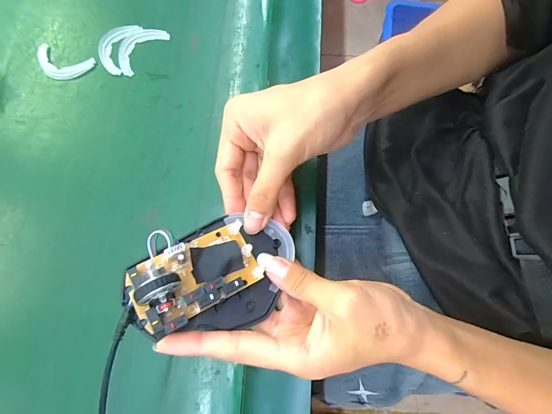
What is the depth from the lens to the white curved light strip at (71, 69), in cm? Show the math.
Opposite edges: (37, 50), (93, 67)
Real span across the line of sight ≈ 6.1 cm
Span in the image = √((93 - 37)² + (67 - 50)²) = 59 px
Focal length ≈ 330 px
Distance = focal length × real span / span in the image = 330 × 6.1 / 59 = 34.1 cm
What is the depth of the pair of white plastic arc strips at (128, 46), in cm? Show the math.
Opposite edges: (100, 39), (169, 39)
Real span across the line of sight ≈ 7.4 cm
Span in the image = 169 - 100 = 69 px
Distance = focal length × real span / span in the image = 330 × 7.4 / 69 = 35.4 cm
